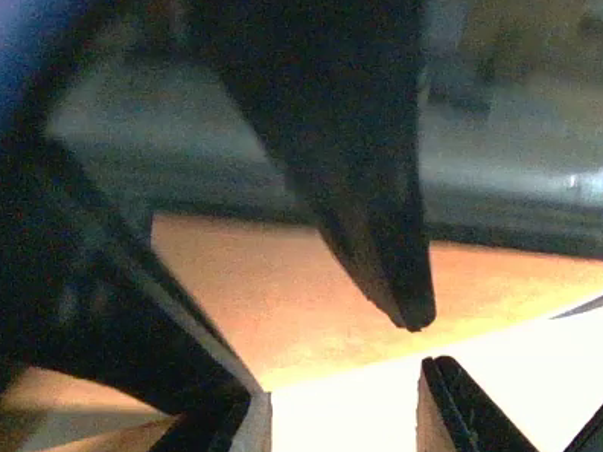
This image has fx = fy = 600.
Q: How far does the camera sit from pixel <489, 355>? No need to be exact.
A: Estimated at 0.14 m.
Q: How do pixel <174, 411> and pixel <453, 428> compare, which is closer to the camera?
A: Pixel <453, 428> is the nearer one.
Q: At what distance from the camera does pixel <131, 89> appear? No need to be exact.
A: I'd estimate 0.07 m.
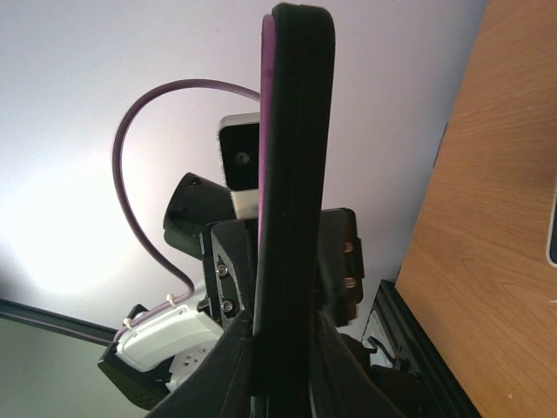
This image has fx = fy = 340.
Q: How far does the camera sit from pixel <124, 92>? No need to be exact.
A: Estimated at 0.68 m.
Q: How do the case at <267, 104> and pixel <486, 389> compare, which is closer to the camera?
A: The case at <267, 104> is the nearer one.
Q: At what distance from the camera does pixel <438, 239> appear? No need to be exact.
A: I'd estimate 0.51 m.
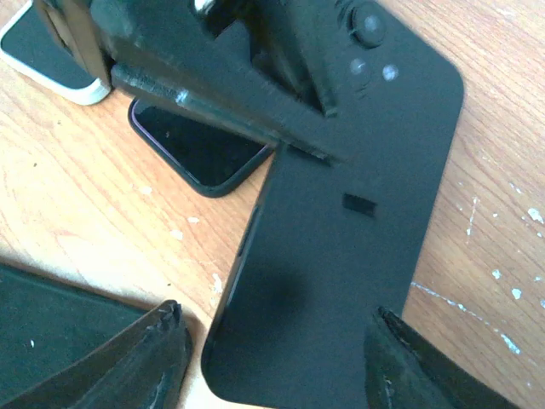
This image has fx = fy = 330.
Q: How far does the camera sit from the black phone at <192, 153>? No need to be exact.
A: Estimated at 0.17 m.
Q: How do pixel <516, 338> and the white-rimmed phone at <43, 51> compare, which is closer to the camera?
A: Pixel <516, 338> is the nearer one.
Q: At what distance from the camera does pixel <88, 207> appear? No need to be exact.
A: I'd estimate 0.18 m.
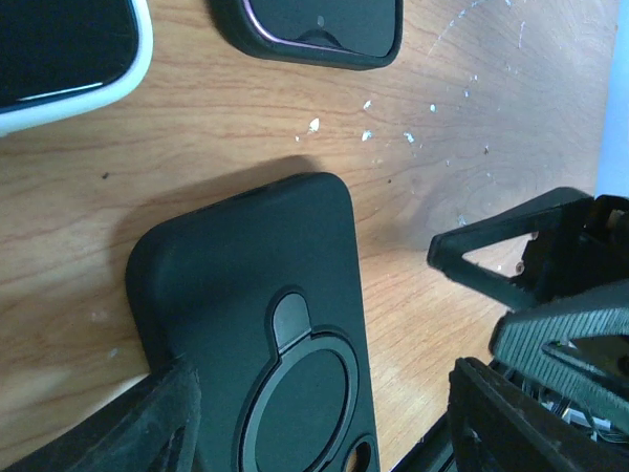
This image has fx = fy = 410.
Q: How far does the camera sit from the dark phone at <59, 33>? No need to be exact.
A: Estimated at 0.07 m.
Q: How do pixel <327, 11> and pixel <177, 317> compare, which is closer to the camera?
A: Pixel <177, 317> is the nearer one.
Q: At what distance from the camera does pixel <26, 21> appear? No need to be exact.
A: I'd estimate 0.06 m.
